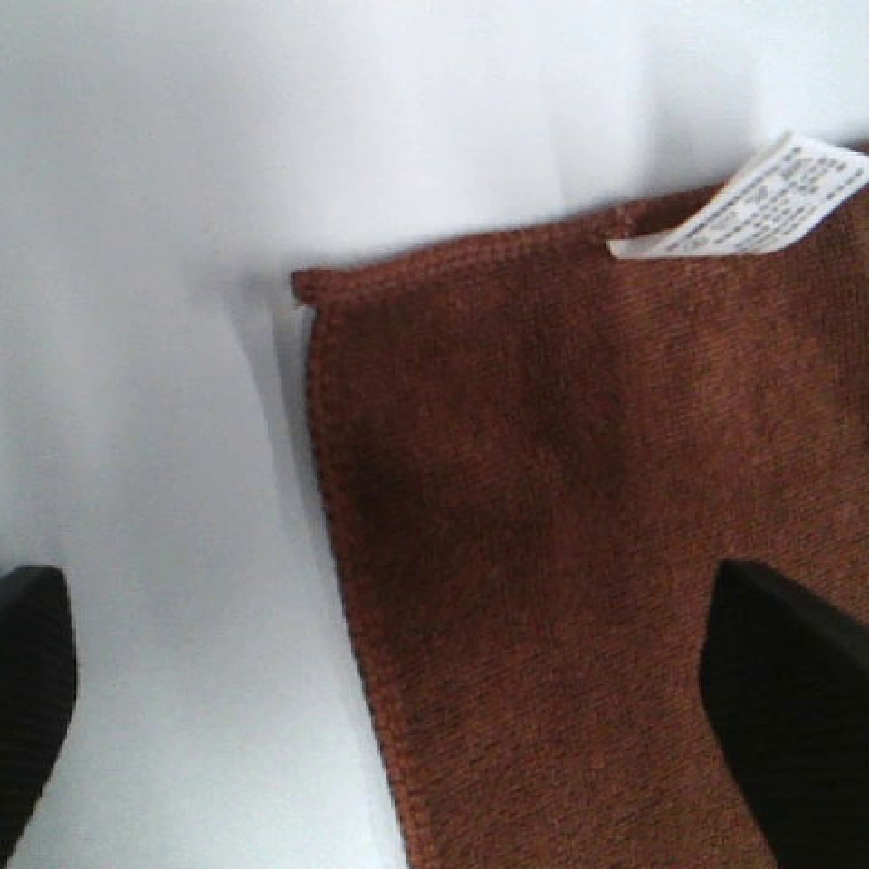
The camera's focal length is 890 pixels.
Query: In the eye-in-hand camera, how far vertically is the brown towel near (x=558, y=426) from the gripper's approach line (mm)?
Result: up 10 mm
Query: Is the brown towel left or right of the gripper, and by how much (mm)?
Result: right 32 mm
